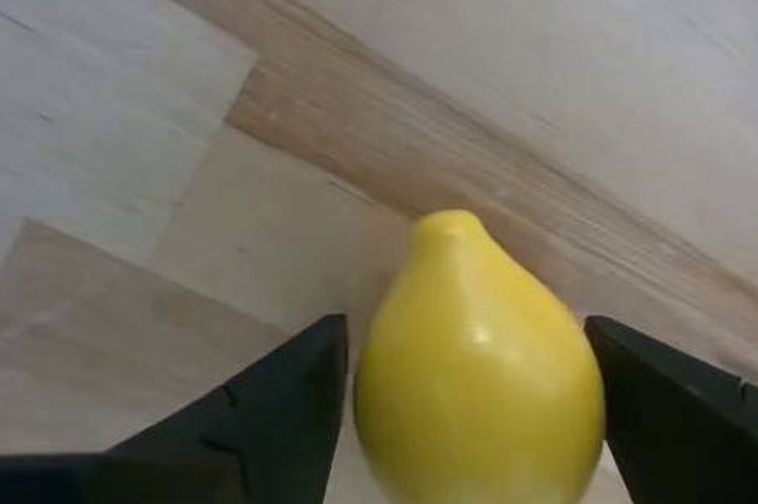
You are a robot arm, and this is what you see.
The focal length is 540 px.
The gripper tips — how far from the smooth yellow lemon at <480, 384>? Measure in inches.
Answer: 1.2 in
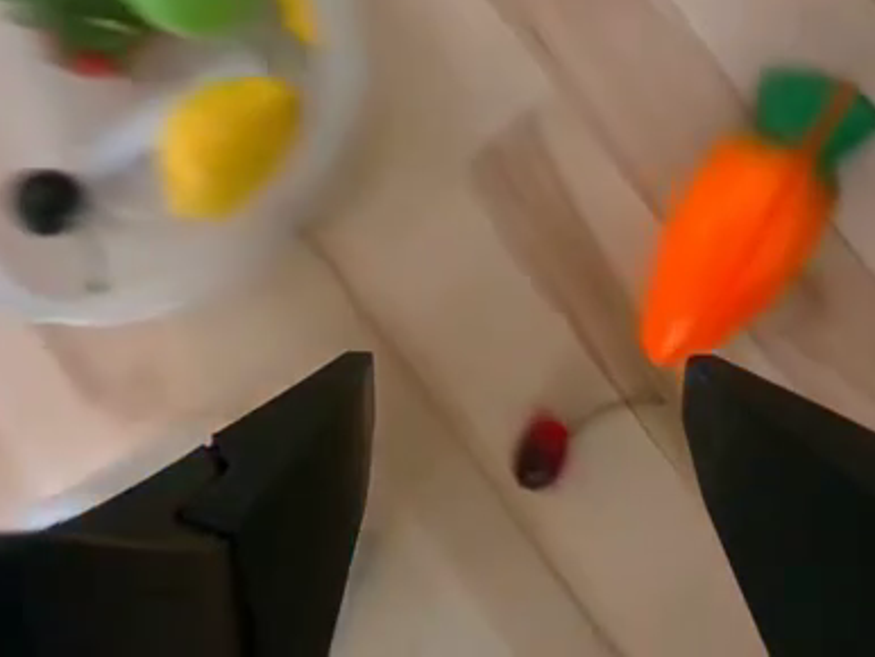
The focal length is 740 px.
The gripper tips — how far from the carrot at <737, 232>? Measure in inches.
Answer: 5.1 in
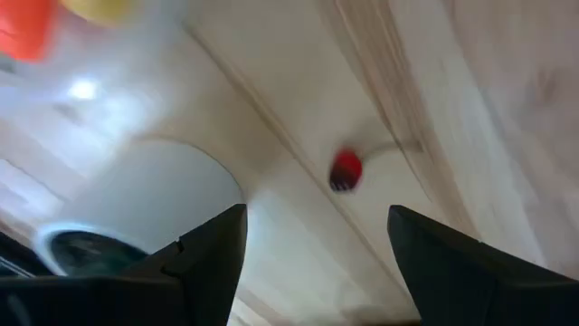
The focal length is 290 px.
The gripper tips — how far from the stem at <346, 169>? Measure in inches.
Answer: 3.1 in
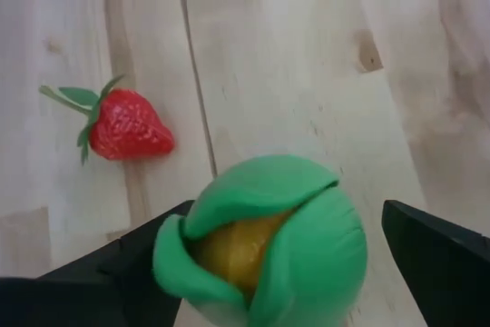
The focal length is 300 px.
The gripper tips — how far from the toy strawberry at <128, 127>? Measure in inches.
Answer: 3.0 in
